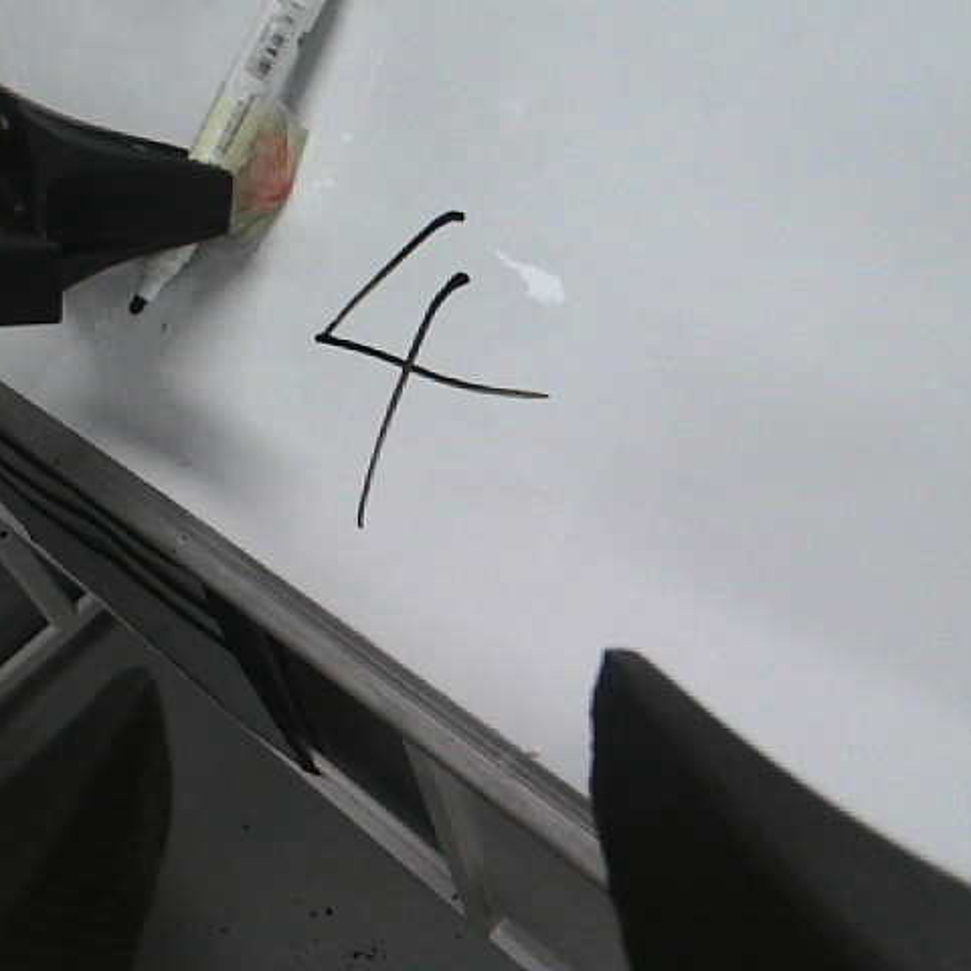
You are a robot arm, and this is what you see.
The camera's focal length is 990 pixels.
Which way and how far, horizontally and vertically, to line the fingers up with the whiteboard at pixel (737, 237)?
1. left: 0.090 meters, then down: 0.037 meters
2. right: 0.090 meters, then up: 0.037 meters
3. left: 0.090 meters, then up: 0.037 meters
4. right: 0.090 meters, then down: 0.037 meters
2
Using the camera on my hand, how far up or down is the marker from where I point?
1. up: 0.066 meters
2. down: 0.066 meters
1
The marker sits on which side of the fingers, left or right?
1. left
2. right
1
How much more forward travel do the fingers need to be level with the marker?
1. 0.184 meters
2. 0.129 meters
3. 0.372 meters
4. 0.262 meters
4
